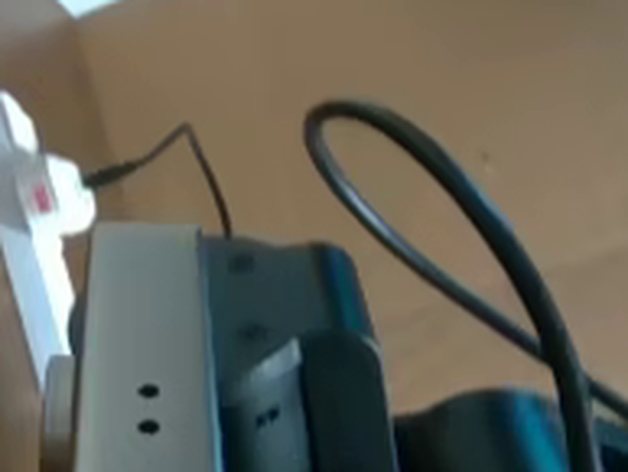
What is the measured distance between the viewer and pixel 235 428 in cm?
23.1

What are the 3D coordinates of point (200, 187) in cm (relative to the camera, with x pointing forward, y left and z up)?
(106.4, 11.7, 4.8)

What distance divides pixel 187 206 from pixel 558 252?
35.6 centimetres

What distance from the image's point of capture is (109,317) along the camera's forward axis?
109 mm

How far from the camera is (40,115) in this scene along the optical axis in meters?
0.87

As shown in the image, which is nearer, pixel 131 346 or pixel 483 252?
pixel 131 346

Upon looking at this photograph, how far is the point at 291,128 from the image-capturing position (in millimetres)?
1063

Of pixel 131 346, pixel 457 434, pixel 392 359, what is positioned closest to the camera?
pixel 131 346

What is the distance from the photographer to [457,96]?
1.05 meters

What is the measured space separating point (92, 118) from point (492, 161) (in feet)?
1.29

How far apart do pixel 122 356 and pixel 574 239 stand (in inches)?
37.73

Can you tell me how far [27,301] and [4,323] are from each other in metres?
0.03

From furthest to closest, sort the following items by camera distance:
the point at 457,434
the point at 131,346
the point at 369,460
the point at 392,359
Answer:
the point at 392,359
the point at 457,434
the point at 369,460
the point at 131,346

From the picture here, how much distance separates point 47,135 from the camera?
87.6cm

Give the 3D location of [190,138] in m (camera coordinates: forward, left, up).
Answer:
(1.056, 0.126, 0.096)

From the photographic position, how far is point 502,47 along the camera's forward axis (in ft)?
3.47

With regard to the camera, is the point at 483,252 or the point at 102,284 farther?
the point at 483,252

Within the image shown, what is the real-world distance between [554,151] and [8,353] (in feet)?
1.96

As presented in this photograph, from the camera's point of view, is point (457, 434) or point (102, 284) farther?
point (457, 434)

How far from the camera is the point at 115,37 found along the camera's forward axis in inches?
43.32

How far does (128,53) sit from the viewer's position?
1095 mm

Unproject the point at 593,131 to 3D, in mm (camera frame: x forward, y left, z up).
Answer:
(1041, -255, 95)

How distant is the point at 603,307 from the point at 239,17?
1.479 ft
